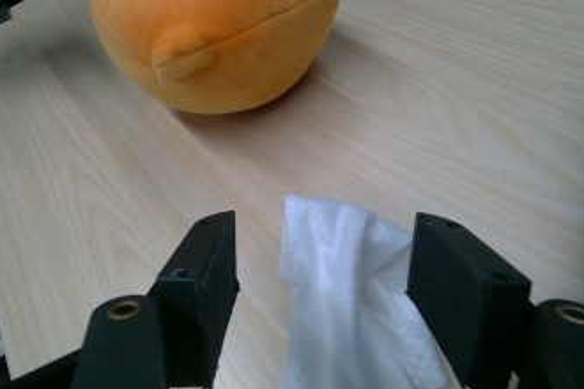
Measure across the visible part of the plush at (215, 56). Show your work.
True span ≈ 10.5 cm
Opposite edges: (110, 56), (314, 56)
Span in pixels = 314 - 110 = 204 px
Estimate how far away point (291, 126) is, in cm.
22.4
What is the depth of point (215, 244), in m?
0.085
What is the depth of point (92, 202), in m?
0.227
